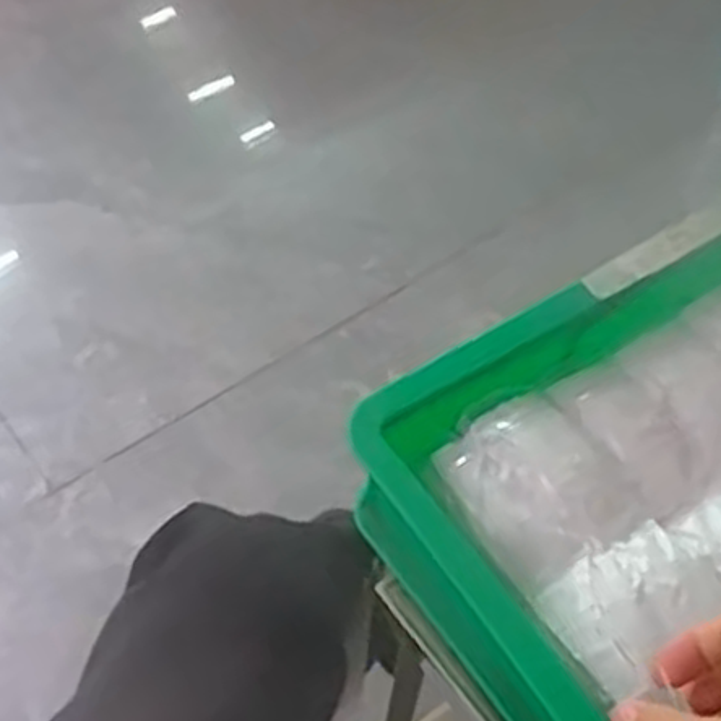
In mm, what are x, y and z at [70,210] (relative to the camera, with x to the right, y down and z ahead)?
(-321, -165, 1245)

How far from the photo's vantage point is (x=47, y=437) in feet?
3.619

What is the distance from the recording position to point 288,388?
1135 millimetres

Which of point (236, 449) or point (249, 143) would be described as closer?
point (236, 449)

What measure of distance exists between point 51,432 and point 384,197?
459 millimetres

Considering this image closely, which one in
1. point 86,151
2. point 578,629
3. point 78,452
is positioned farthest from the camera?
point 86,151

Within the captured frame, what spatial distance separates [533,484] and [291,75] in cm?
109.7

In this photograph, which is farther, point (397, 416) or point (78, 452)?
point (78, 452)

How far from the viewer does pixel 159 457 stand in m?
1.094

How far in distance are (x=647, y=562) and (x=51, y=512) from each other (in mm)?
747

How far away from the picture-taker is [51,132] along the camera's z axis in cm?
130.0

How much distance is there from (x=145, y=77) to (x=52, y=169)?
220 mm

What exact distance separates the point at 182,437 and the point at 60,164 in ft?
1.240

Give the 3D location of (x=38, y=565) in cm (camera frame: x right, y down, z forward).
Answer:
(-30.2, 19.4, 102.8)

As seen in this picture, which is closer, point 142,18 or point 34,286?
point 34,286

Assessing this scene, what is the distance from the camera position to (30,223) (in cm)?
124.4

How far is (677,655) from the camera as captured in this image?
1.270 ft

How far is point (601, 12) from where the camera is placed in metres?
1.608

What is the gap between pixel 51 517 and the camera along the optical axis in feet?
3.440

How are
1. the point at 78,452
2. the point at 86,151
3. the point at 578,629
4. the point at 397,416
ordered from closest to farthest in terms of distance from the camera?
the point at 578,629, the point at 397,416, the point at 78,452, the point at 86,151

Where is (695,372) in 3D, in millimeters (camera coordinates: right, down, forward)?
(152, 6, 497)

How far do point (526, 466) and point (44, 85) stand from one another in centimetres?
105.4

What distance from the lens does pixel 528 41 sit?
151.6cm
